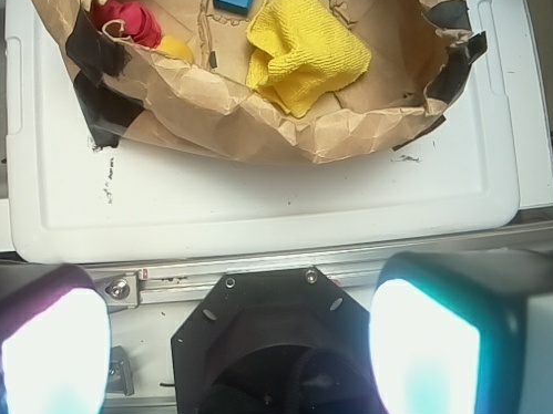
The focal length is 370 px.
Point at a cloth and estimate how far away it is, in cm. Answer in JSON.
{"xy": [305, 50], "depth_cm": 24.2}
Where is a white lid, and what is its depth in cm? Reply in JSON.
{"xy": [257, 197], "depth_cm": 30.1}
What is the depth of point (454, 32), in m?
0.193
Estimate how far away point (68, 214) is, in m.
0.303
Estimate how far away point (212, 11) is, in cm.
30.4
